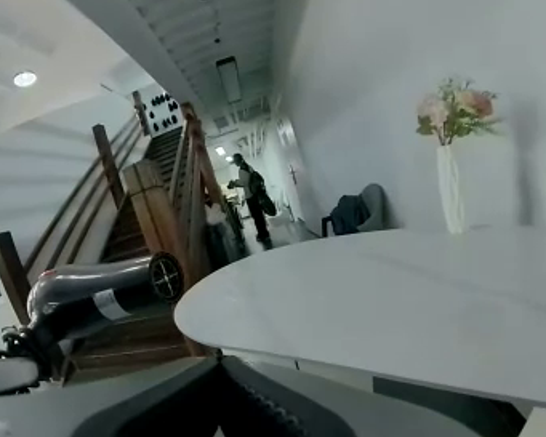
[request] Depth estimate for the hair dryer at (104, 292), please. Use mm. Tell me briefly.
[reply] The distance between the lens and the hair dryer at (104, 292) is 168 mm.
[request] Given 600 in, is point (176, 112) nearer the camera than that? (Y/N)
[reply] Y
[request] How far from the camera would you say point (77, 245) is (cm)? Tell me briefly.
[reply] Seen from the camera, point (77, 245) lies at a depth of 194.7 cm.
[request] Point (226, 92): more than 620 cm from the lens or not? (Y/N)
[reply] N
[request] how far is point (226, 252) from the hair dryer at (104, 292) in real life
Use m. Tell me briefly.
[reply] The hair dryer at (104, 292) and point (226, 252) are 2.417 m apart.
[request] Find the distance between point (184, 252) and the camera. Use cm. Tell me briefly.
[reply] The range from the camera to point (184, 252) is 121.7 cm.
